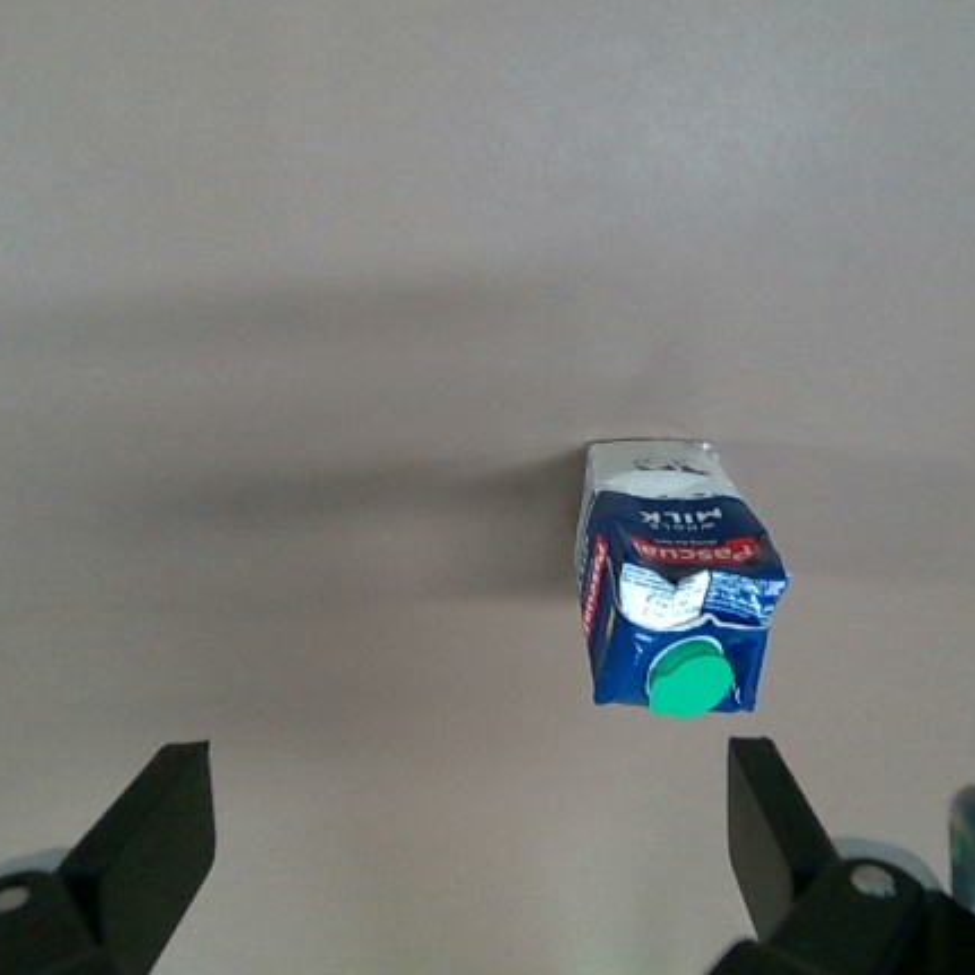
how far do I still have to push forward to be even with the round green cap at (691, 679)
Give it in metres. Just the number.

0.163

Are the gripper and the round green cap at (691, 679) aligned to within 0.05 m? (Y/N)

N

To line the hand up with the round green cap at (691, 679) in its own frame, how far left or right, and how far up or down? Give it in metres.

0.074 right; 0.053 down

